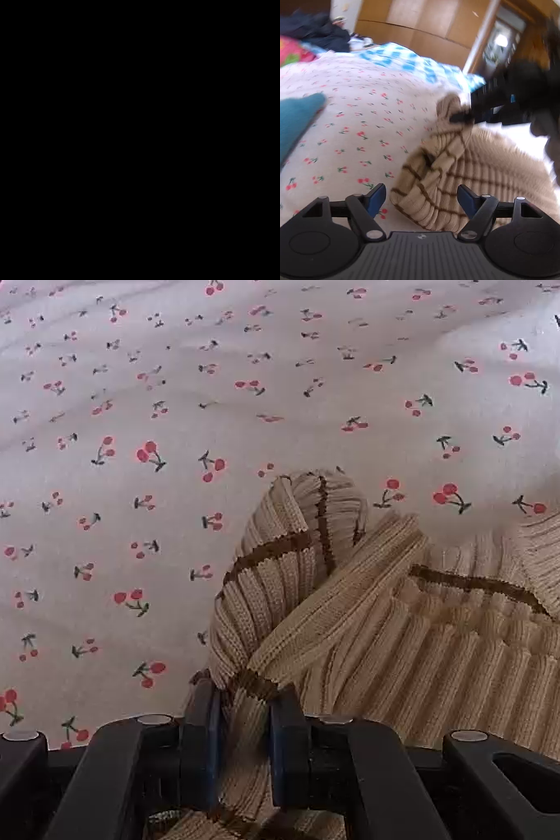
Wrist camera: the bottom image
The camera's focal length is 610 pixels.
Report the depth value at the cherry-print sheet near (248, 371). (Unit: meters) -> 0.354m
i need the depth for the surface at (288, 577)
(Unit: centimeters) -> 14.9cm
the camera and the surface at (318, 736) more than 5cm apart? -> Yes
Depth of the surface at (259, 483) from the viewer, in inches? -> 11.9in
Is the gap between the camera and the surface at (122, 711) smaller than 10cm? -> No
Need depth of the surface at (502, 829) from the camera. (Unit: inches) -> 2.6in
